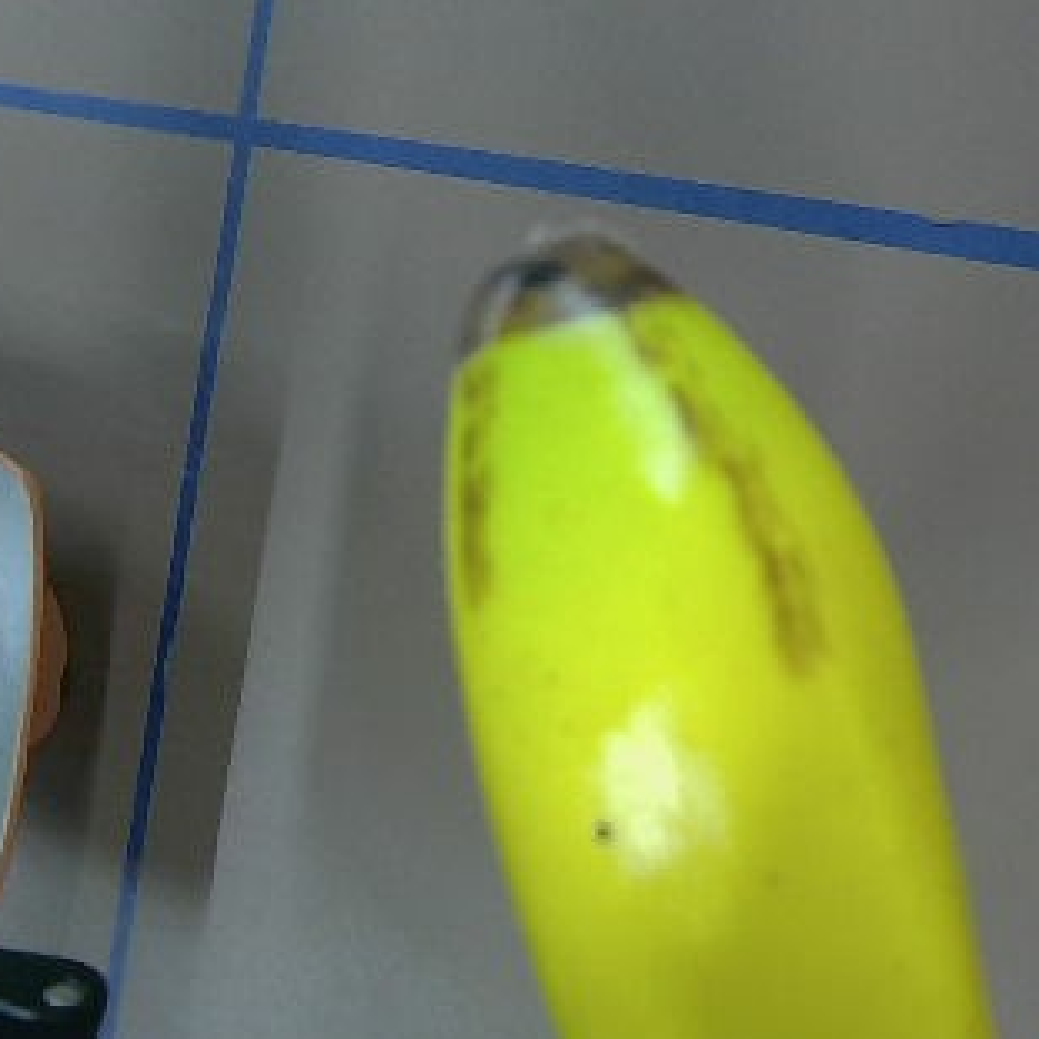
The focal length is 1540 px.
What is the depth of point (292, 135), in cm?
58.7
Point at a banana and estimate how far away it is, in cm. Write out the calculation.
Position in the image: (703, 736)
Opposite edges: (503, 857), (937, 764)
Size in pixels = sqrt((937 - 503)^2 + (857 - 764)^2) = 444 px
True size ≈ 3.5 cm
Distance from the camera = focal length * true size / size in pixels = 1540 * 3.5 / 444 = 12.1 cm
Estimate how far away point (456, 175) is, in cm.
53.8
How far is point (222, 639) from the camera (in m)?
0.61
